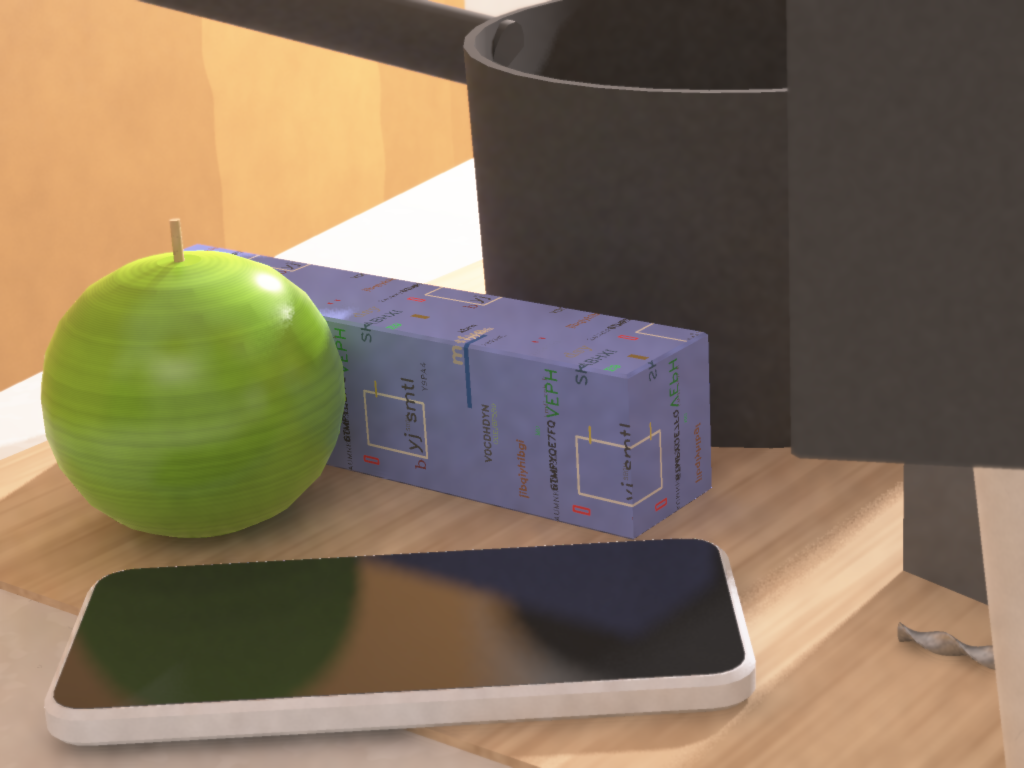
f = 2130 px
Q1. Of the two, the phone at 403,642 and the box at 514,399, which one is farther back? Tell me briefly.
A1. The box lies farther out.

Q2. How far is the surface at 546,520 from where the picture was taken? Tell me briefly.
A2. 52.0 centimeters from the camera.

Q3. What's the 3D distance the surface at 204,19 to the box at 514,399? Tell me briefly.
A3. The distance is about 56.0 centimeters.

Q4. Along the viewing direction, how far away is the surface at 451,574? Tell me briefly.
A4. 47.4 centimeters.

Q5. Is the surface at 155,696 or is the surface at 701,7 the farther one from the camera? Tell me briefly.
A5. The surface at 701,7 is deeper.

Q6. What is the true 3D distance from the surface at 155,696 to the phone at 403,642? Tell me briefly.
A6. About 5.2 centimeters, straight-line.

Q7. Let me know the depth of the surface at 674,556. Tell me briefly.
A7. That's 47.7 centimeters.

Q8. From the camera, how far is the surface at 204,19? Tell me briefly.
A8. Maybe 102.4 centimeters.

